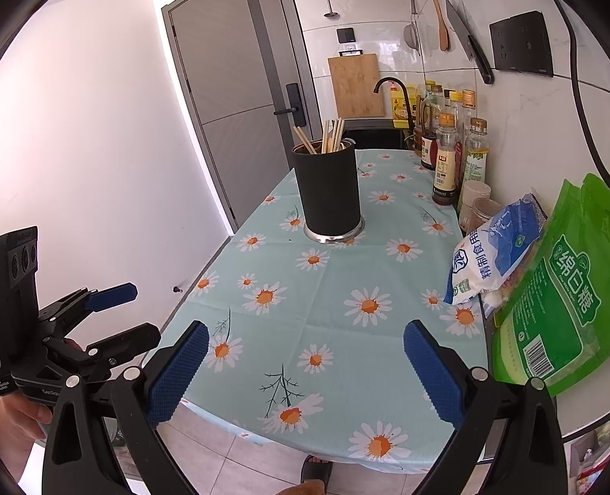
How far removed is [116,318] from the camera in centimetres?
110.0

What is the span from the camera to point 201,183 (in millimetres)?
1730

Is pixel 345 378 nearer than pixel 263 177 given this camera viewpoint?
Yes

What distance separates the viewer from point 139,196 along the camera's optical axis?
4.029 ft

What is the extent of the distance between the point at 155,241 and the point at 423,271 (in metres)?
1.571

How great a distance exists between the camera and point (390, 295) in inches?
12.62

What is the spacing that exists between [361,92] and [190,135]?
48.80 inches

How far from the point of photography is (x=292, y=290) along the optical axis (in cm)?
36.5

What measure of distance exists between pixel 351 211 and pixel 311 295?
0.548 feet

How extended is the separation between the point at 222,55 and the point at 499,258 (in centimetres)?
169.1

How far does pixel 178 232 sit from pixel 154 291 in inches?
17.78

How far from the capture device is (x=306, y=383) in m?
0.245

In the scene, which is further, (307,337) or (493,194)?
(493,194)

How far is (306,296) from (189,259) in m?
1.607

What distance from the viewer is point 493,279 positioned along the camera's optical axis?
0.787ft

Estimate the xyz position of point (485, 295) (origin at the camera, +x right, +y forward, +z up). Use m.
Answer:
(0.245, 0.259, -0.063)

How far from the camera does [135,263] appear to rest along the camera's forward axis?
4.089ft

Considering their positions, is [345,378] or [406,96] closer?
[345,378]

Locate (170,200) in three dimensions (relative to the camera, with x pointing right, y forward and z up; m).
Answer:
(-0.926, 1.470, 0.334)

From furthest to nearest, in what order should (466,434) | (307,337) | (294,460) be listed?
(294,460), (307,337), (466,434)

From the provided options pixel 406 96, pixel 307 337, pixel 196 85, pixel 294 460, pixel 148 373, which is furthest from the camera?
pixel 196 85

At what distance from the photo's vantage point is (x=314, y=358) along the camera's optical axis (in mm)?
269

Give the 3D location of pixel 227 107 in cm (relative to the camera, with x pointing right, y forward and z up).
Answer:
(-51.2, 135.9, 93.5)
